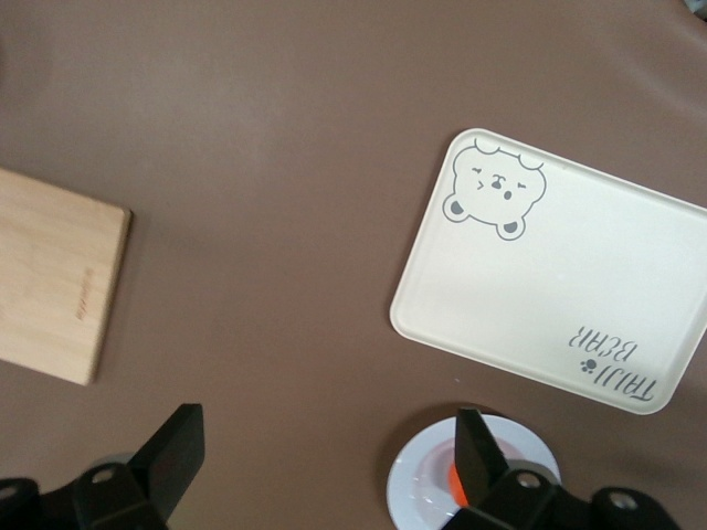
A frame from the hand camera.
**What's the depth to the plate near 414,480? A rough figure will do.**
56 cm

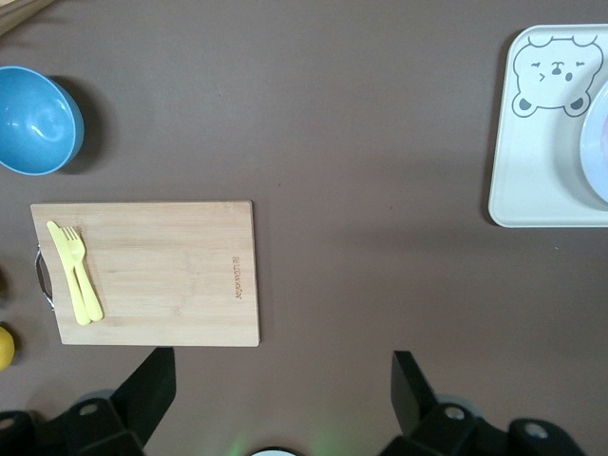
**What's the depth to the point at 41,356? A rough figure will do.**
63 cm

